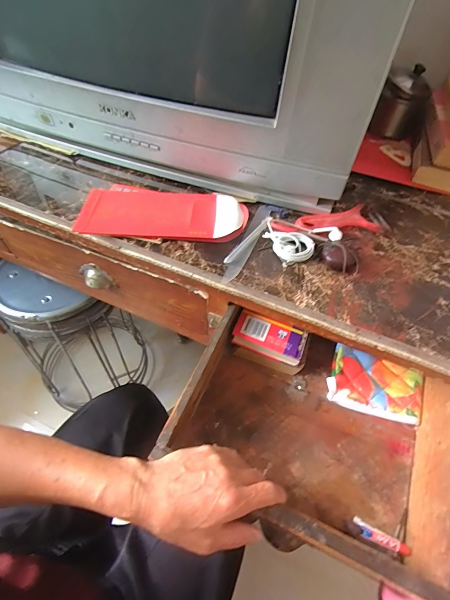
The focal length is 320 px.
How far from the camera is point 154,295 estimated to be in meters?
0.51

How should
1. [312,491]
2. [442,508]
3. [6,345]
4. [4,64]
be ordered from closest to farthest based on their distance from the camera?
[442,508] < [312,491] < [4,64] < [6,345]

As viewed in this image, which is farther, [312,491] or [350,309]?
[312,491]

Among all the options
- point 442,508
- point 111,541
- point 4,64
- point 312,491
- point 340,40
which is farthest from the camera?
point 111,541

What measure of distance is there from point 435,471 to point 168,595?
1.277 ft

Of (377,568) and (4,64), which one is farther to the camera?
(4,64)

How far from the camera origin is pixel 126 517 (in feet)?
0.92

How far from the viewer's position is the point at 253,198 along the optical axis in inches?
17.65

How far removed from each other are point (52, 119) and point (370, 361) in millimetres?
610

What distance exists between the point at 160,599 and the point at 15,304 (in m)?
0.61

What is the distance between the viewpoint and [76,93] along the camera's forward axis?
0.43 m

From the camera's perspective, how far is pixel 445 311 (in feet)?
1.13

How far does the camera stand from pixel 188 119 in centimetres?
39.5

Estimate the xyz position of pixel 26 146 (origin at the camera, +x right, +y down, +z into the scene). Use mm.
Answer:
(-330, -255, 528)

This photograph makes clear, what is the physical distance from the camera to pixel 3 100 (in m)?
0.48

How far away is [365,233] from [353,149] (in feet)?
0.37

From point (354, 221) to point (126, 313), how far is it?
932 millimetres

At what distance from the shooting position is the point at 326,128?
13.93 inches

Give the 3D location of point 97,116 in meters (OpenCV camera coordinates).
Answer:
(-0.176, -0.253, 0.437)

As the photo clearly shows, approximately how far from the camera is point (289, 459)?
0.43 metres

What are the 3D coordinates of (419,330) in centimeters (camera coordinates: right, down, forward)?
(20.0, 3.1, 32.6)

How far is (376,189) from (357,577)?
91.8 cm
